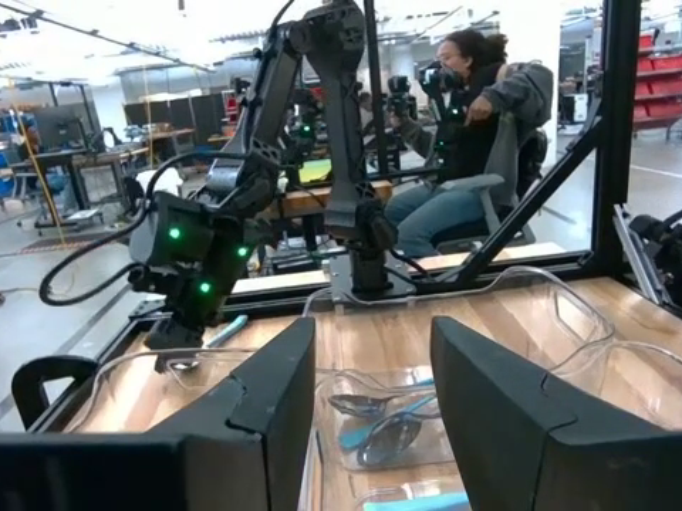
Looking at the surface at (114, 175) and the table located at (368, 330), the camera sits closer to the table located at (368, 330).
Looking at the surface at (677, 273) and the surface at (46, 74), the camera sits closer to the surface at (677, 273).
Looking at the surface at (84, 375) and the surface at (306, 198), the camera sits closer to the surface at (84, 375).
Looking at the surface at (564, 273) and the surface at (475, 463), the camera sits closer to the surface at (475, 463).
